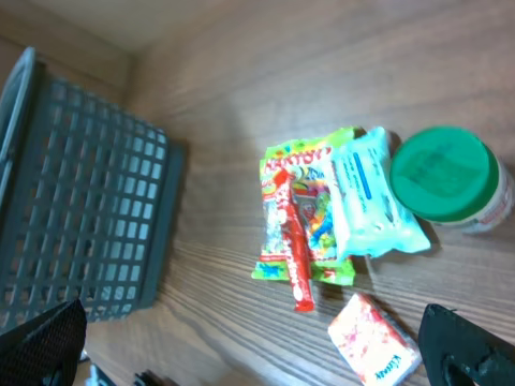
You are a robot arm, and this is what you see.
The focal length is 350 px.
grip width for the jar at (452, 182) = 6 centimetres.
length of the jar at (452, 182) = 9 centimetres.
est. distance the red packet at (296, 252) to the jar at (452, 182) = 18 centimetres.
